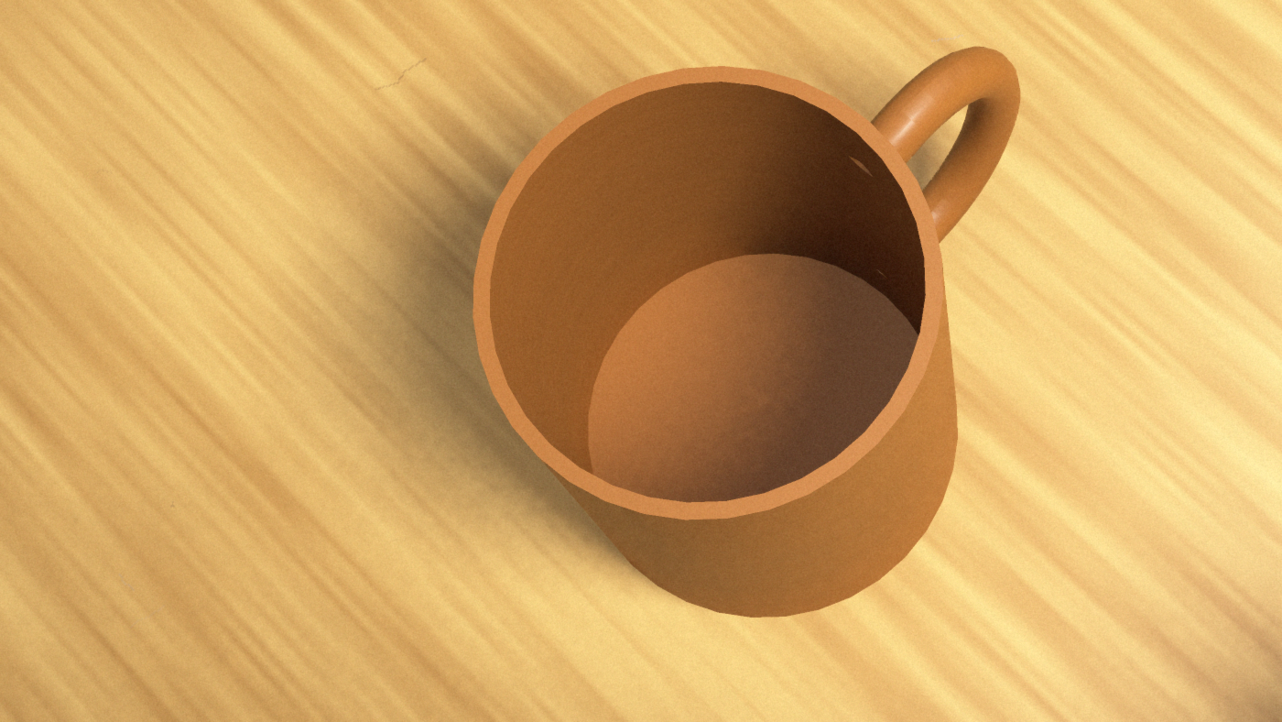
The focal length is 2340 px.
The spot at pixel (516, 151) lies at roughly 530 mm from the camera.
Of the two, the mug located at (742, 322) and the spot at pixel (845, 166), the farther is the mug located at (742, 322).
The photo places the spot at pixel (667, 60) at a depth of 531 mm.
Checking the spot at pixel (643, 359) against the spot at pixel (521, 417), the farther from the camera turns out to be the spot at pixel (643, 359).
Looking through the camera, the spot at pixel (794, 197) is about 470 mm away.
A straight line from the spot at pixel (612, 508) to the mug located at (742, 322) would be 112 mm long.
